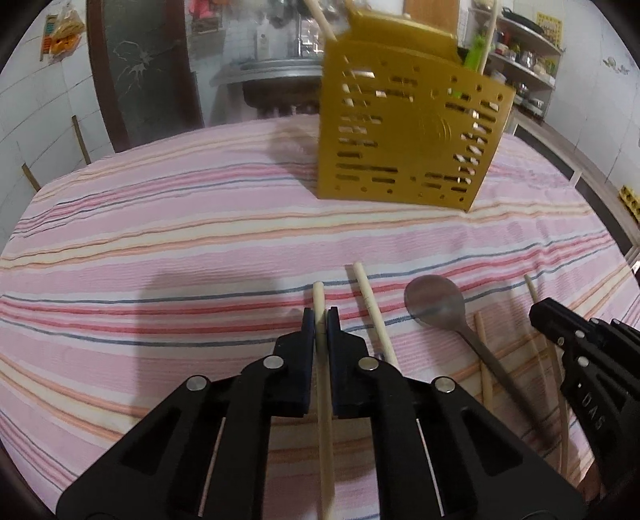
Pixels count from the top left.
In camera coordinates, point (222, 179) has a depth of 214 millimetres.
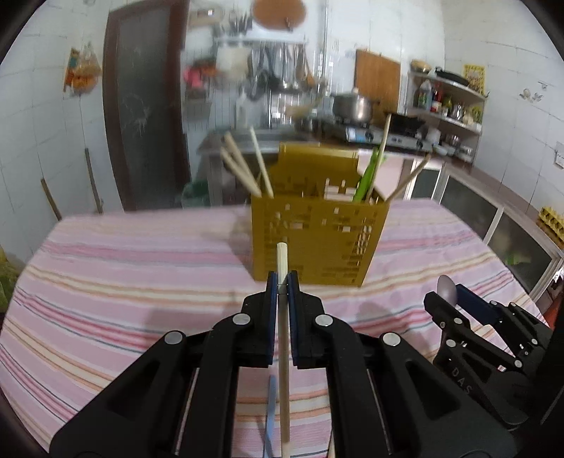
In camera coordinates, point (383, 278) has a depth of 294 millimetres.
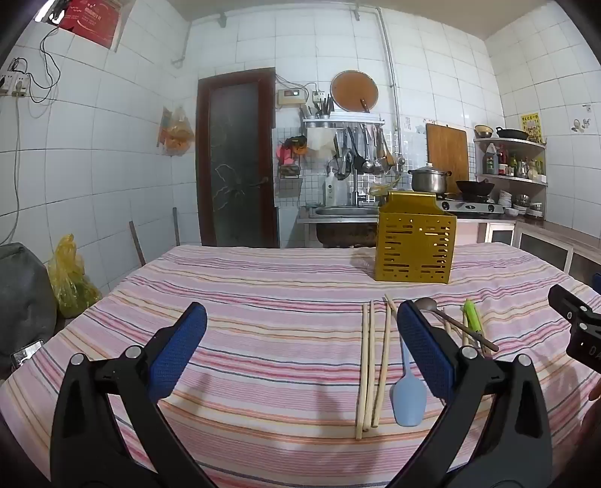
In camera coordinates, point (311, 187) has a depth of 1676 millimetres.
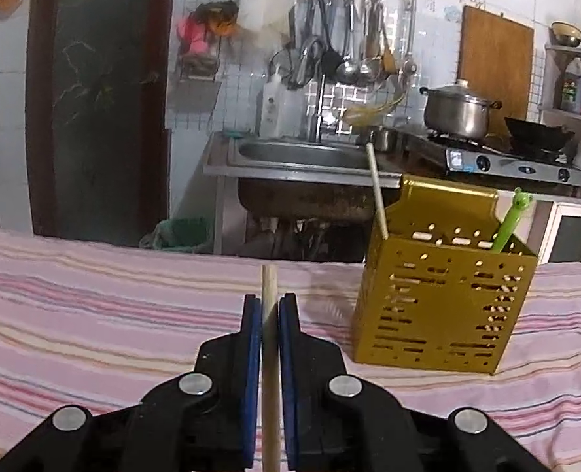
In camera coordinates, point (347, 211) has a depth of 1214 millimetres.
